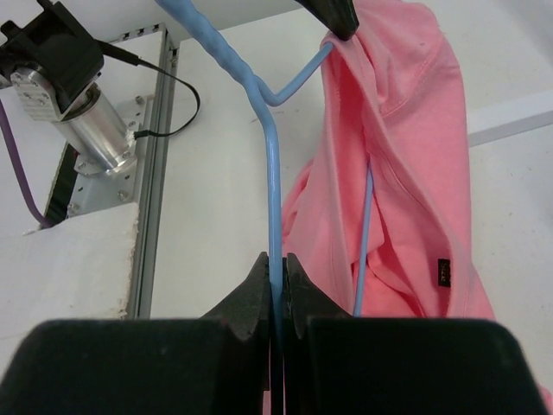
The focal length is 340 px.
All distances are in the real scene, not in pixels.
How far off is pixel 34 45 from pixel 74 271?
21.1 cm

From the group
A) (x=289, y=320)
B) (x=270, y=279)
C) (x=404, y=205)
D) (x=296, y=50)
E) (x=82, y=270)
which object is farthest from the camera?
(x=296, y=50)

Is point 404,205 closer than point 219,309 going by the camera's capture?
No

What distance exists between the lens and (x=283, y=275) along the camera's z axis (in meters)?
0.117

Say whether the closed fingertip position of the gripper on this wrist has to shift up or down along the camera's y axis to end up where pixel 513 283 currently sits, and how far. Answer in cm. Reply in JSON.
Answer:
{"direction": "down", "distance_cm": 3.3}

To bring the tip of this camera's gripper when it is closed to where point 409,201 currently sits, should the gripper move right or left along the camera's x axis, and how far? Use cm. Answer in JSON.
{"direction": "right", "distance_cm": 8.2}

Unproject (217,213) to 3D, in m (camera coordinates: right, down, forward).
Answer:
(-0.065, 0.004, 0.352)

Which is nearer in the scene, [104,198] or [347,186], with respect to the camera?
[347,186]

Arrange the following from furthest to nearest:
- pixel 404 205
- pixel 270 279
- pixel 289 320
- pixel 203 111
pixel 203 111, pixel 404 205, pixel 270 279, pixel 289 320

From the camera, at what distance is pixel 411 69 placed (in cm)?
20.5

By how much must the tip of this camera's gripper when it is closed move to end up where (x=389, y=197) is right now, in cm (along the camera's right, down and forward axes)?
(7.2, -3.1, 6.9)

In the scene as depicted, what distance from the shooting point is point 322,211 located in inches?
8.32

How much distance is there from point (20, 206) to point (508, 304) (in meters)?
0.525

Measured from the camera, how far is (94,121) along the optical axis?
14.64 inches

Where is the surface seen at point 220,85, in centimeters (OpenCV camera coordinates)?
(-8.6, -17.8, 48.6)

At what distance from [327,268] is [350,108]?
9.6 cm

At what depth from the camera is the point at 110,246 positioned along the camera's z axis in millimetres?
345

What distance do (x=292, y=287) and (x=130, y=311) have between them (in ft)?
0.827

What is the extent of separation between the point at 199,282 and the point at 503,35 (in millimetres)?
473

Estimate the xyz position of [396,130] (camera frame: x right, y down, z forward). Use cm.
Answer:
(7.5, -5.2, 22.1)

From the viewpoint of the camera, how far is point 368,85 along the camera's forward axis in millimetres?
185

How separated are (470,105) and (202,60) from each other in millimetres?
391

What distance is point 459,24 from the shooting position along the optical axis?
17.96 inches

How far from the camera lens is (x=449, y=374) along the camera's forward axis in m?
0.031

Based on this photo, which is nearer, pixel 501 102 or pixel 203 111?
pixel 501 102

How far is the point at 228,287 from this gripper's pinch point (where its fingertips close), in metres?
0.166

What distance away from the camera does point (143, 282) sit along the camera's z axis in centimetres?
32.0
